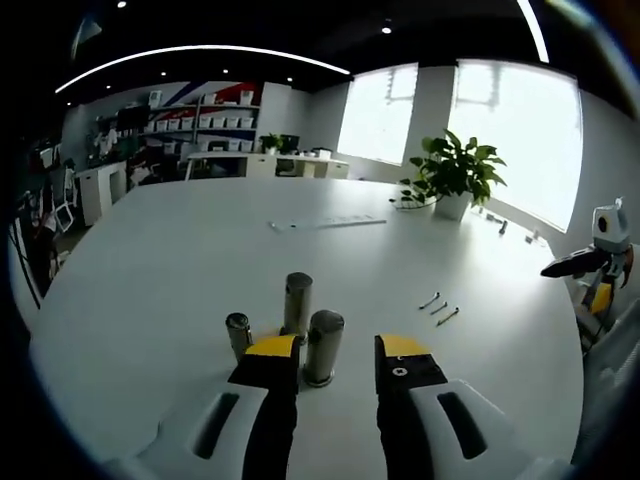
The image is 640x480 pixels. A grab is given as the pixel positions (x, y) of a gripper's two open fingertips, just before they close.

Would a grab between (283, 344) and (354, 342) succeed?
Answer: Yes

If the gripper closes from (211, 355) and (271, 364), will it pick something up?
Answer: No

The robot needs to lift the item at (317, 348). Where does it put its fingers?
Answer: [[291, 349], [349, 349]]

